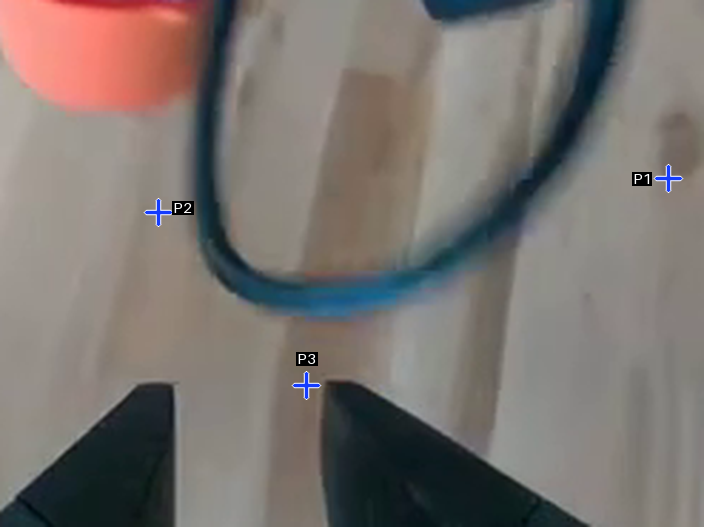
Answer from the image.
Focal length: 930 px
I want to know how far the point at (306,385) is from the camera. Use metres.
0.374 m
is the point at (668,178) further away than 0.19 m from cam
yes
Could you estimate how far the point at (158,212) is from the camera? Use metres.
0.395 m
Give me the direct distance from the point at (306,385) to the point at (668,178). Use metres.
0.186 m
